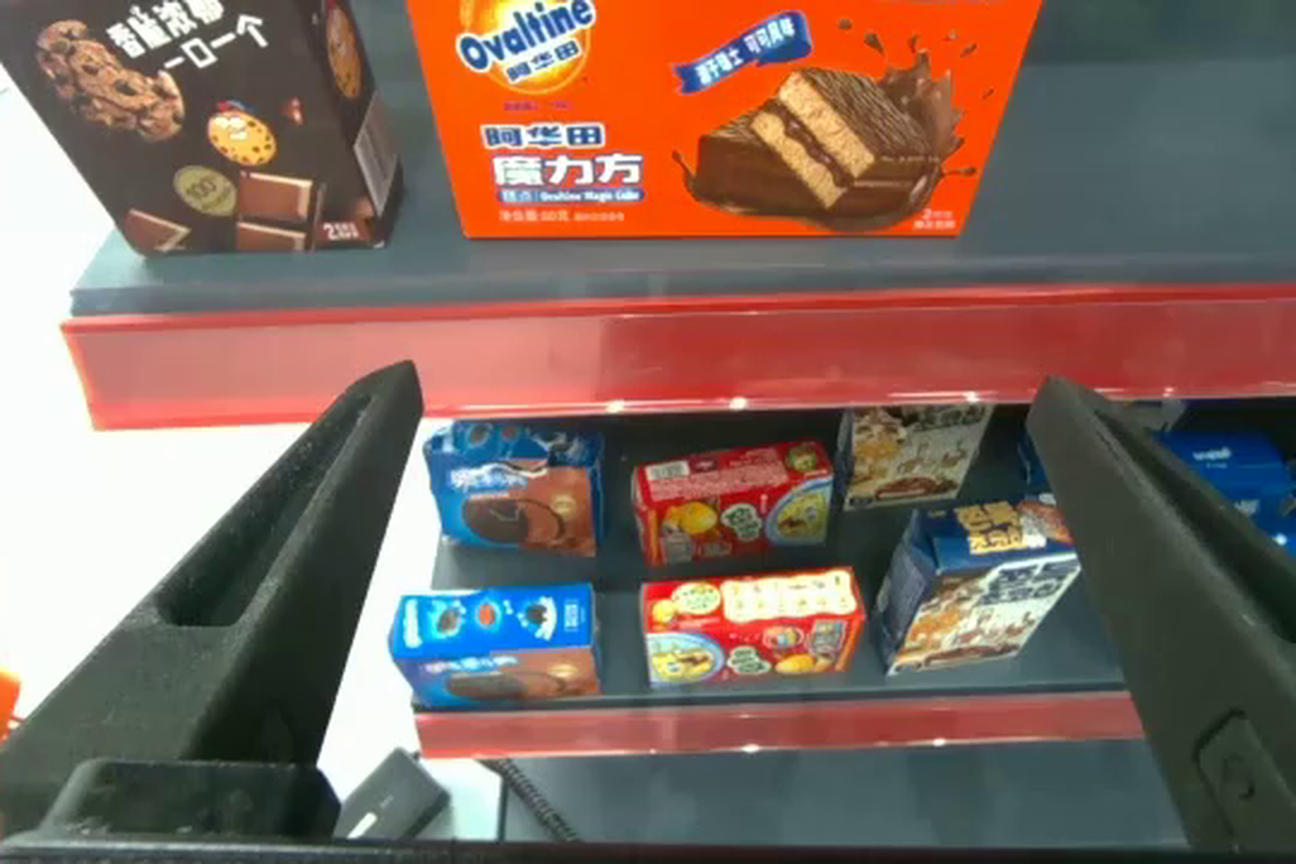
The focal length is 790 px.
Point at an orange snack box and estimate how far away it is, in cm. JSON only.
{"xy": [740, 625], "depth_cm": 43.0}
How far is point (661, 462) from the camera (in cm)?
51.7
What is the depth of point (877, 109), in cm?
20.1
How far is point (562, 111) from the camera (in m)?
0.198
